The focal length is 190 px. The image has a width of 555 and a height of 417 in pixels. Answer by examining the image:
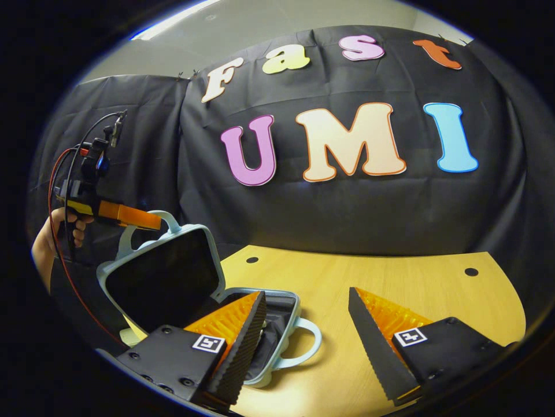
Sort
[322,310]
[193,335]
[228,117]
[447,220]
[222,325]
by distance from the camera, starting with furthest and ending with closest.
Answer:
[228,117], [447,220], [322,310], [222,325], [193,335]

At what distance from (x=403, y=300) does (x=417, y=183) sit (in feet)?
1.578

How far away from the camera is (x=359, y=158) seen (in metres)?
0.632

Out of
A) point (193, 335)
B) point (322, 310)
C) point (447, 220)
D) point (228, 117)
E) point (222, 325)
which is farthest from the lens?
point (228, 117)

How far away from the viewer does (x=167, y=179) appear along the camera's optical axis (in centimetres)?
94.3

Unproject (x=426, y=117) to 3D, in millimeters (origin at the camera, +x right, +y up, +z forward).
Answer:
(572, 429, 467)

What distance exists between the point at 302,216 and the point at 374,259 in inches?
14.41

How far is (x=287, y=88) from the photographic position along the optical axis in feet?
2.296

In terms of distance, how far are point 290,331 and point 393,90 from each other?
1.007 m

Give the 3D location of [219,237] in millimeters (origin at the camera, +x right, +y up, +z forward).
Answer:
(-350, -194, 1065)

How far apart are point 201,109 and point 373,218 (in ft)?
3.796

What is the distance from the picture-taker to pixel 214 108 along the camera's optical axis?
0.877 meters

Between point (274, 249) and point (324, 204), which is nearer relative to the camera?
point (324, 204)

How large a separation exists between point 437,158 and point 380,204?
0.332 metres

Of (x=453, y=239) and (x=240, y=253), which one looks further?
(x=240, y=253)

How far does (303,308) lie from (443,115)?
978mm

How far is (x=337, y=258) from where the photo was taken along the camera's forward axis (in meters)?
0.717

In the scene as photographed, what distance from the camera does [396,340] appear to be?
53mm

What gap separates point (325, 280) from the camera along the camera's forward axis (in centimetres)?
58.5

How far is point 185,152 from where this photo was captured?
100.6cm

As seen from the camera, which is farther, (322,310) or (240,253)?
(240,253)

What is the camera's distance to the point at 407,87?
1.537ft

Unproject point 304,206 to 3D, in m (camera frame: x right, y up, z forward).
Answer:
(0.112, 0.010, 0.771)
